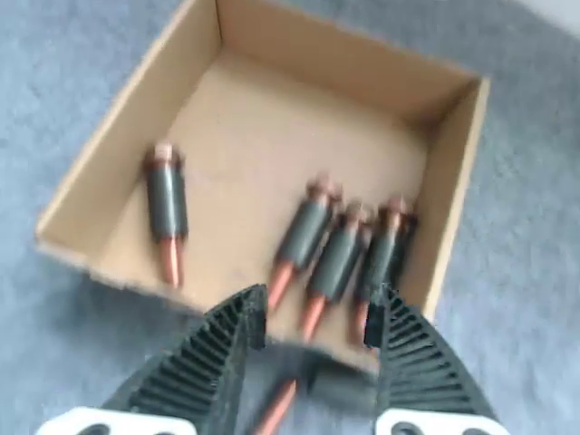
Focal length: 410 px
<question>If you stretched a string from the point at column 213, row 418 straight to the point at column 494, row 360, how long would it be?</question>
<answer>Straight line: 17.2 centimeters.</answer>
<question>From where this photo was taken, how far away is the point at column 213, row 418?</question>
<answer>I'd say 7.9 centimeters.</answer>
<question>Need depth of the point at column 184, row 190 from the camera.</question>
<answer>About 20.4 centimeters from the camera.</answer>
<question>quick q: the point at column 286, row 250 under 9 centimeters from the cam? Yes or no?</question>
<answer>No</answer>
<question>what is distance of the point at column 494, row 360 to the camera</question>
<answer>About 20.4 centimeters from the camera.</answer>
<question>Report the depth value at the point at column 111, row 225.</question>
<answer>Depth: 19.8 centimeters.</answer>
